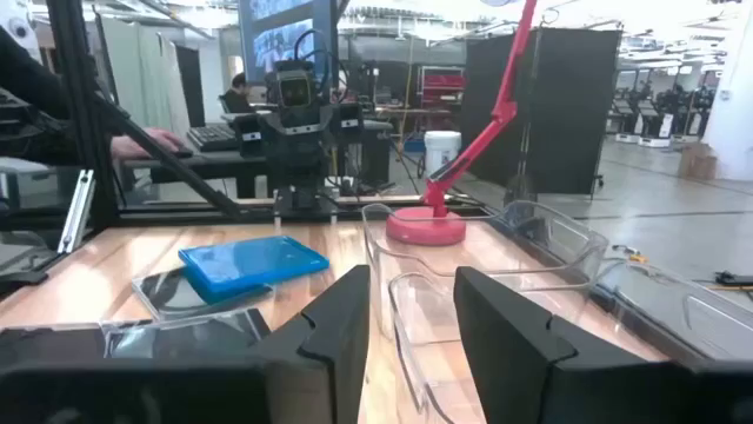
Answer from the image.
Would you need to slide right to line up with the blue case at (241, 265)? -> no
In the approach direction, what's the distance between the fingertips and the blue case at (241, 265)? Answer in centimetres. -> 35.4
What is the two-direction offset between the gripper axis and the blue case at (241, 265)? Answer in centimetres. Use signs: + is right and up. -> -19.2, -18.5
